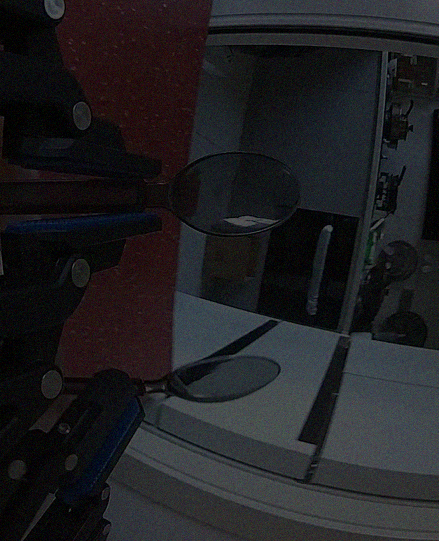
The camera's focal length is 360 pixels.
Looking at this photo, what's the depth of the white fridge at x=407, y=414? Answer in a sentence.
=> Its depth is about 64.6cm.
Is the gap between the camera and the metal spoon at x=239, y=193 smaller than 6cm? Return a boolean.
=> False
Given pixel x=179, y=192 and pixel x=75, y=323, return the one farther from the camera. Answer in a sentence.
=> That's pixel x=75, y=323.
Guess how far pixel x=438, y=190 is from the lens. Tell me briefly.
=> Maybe 190.0cm.
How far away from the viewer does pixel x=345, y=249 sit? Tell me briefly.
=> 173.4cm.
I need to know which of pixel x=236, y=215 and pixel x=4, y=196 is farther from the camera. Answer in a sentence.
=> The more distant is pixel x=236, y=215.
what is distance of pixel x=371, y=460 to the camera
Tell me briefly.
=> About 48.2cm from the camera.
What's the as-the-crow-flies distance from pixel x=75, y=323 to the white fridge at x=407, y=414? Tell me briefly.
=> Straight line: 66.4cm.
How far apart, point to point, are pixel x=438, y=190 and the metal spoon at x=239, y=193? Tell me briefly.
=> Just about 227.0cm.
